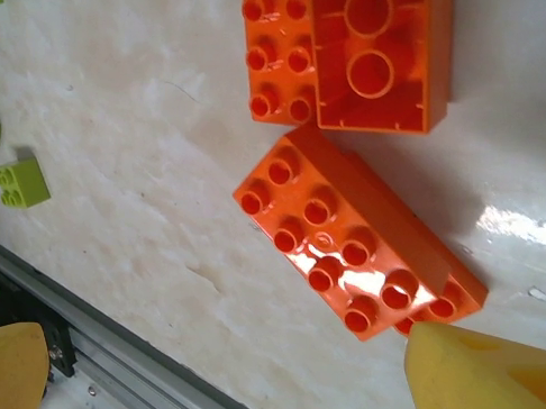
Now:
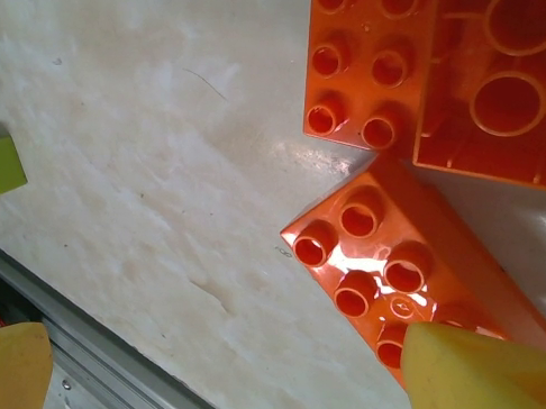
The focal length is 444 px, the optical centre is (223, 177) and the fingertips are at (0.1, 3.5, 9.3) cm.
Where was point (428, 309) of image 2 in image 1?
[339, 238]
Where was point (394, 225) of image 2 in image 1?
[308, 174]
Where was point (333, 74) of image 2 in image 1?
[263, 69]
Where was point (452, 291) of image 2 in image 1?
[352, 221]
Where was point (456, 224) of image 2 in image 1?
[369, 178]
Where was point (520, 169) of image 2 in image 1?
[388, 121]
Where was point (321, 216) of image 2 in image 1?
[257, 175]
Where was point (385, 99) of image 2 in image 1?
[301, 84]
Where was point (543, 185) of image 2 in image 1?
[403, 130]
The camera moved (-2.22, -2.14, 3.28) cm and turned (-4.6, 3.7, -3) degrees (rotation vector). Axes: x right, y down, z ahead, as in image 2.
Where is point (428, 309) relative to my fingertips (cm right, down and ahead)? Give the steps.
Same point in image 1: (339, 238)
Lens distortion: small
With the camera's turn undone = (339, 238) rotated by (4.6, -3.7, 3) degrees = (306, 206)
Disparity in x = 306 - 428 = -122 px
Pixels from centre = 306 - 223 = 83 px
Depth = (focal length · move right - pixels from centre · move ahead) / disparity = (444 · (-2.22) - 83 · 3.28) / (-122) = (-985.68 - 272.24) / (-122) = -1257.92 / (-122) = 10.3 cm
Right of the camera = (x - centre x) · depth / focal length = (428 - 223) · 10.3 / 444 = 4.8 cm
Down from the camera = (y - centre y) · depth / focal length = (309 - 177) · 10.3 / 444 = 3.1 cm
From the fingertips = (right, down, depth) - fingertips = (4.8, 3.1, 10.3) - (0.1, 3.5, 9.3) = (4.7, -0.4, 1.0) cm
Would closing now pinch that exact spot? maybe
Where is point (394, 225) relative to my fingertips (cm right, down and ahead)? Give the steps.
Same point in image 1: (308, 174)
Lens distortion: small
With the camera's turn undone = (308, 174) rotated by (4.6, -3.7, 3) degrees = (280, 142)
Disparity in x = 280 - 394 = -114 px
Pixels from centre = 280 - 223 = 57 px
Depth = (focal length · move right - pixels from centre · move ahead) / disparity = (444 · (-2.22) - 57 · 3.28) / (-114) = (-985.68 - 186.96) / (-114) = -1172.64 / (-114) = 10.3 cm
Right of the camera = (x - centre x) · depth / focal length = (394 - 223) · 10.3 / 444 = 4.0 cm
Down from the camera = (y - centre y) · depth / focal length = (225 - 177) · 10.3 / 444 = 1.1 cm
From the fingertips = (right, down, depth) - fingertips = (4.0, 1.1, 10.3) - (0.1, 3.5, 9.3) = (3.9, -2.4, 1.0) cm
Would closing now pinch that exact spot? no
